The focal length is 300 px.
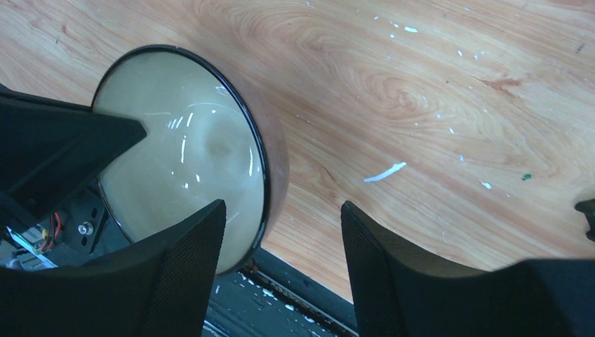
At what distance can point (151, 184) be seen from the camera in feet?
0.678

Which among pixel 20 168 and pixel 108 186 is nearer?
pixel 20 168

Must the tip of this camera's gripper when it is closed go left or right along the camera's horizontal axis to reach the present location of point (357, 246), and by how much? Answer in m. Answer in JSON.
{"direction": "right", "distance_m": 0.028}

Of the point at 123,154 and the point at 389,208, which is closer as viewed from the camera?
the point at 123,154

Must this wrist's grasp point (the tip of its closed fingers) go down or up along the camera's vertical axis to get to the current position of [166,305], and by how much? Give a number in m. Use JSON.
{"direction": "down", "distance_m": 0.017}

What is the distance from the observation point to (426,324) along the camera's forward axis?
0.057 m

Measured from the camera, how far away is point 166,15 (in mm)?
267

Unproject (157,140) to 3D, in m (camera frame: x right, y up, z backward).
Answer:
(-0.094, 0.018, -0.207)

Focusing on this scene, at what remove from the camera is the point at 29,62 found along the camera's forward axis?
31.4 cm

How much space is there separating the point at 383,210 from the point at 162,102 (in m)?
0.178

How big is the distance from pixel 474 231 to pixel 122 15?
0.353 metres

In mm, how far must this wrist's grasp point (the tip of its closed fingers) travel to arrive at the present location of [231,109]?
80

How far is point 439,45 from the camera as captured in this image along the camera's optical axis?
21.4cm

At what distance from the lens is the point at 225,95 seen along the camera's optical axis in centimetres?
18.6

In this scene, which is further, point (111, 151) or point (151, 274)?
point (111, 151)

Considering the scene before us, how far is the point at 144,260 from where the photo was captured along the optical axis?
0.074m

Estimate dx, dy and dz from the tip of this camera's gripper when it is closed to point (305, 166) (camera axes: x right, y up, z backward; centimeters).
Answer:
(1.5, 2.0, -10.1)

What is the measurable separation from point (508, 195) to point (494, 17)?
12.4 centimetres

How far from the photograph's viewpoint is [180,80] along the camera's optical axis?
180mm

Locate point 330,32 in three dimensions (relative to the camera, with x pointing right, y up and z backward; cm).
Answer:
(2.7, 10.3, -23.2)

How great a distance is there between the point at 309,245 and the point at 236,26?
0.194 metres

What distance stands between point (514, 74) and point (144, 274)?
0.245 metres

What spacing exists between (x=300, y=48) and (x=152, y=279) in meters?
0.211

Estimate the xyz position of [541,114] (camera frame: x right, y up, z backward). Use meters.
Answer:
(0.167, 0.035, -0.203)

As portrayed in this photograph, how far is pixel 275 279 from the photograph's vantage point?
0.897 feet

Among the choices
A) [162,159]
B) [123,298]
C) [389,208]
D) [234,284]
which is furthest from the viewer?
[234,284]

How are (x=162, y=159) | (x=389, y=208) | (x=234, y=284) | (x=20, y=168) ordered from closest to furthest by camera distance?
(x=20, y=168) → (x=162, y=159) → (x=389, y=208) → (x=234, y=284)
